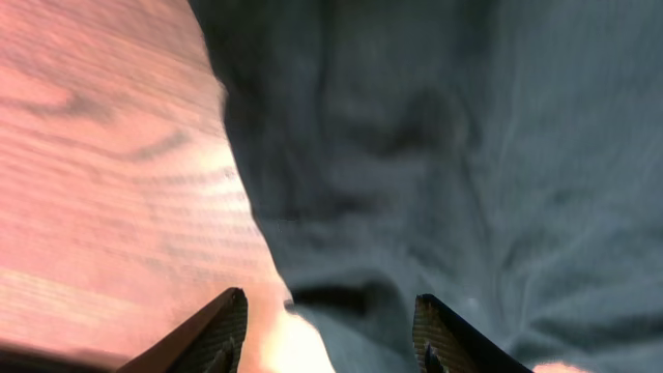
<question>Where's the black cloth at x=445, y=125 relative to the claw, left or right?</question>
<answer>right</answer>
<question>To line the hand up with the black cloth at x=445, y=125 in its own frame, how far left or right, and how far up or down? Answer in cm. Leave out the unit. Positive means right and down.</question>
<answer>[4.4, -3.7]</answer>
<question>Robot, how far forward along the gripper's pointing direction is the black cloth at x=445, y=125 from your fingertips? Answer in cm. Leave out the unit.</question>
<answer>5.4</answer>
